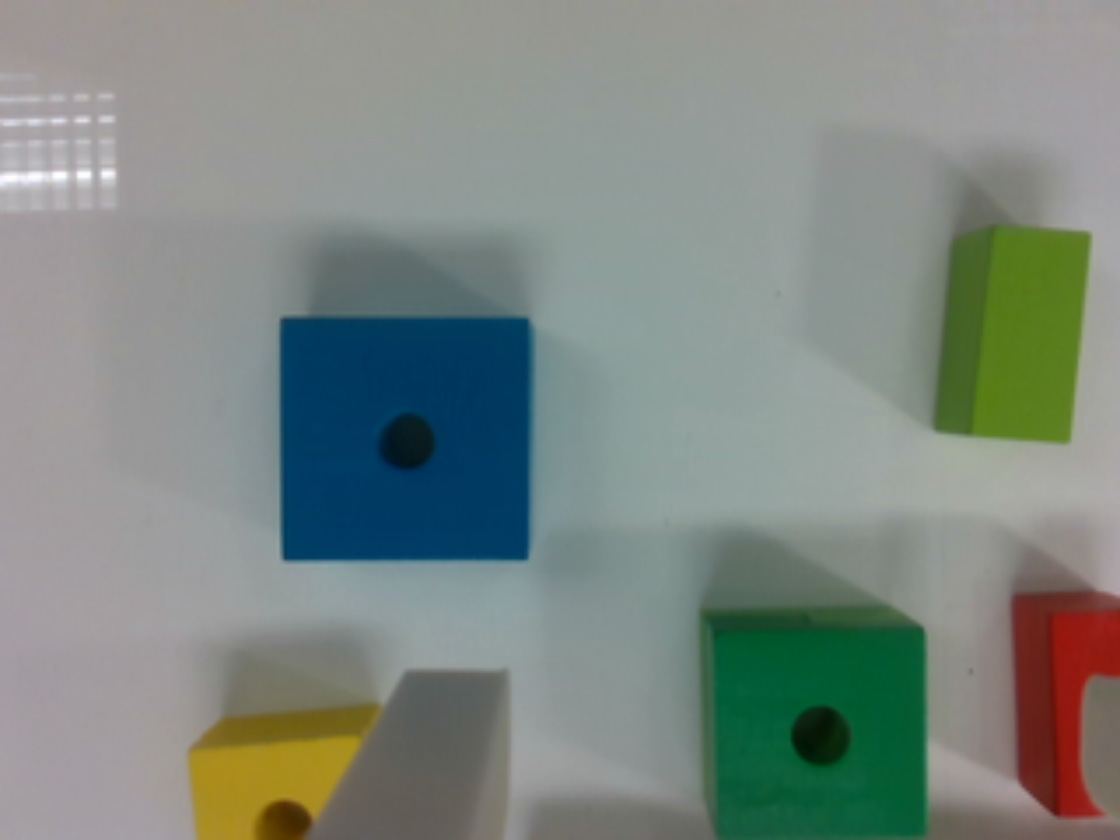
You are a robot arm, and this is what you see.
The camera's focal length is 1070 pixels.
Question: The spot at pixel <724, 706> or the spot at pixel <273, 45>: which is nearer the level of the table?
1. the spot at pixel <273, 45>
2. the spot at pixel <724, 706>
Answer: 1

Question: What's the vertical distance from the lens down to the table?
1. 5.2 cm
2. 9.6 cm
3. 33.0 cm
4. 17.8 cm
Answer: 3

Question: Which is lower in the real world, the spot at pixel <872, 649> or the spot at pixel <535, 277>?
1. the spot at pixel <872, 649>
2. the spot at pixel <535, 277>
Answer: 2

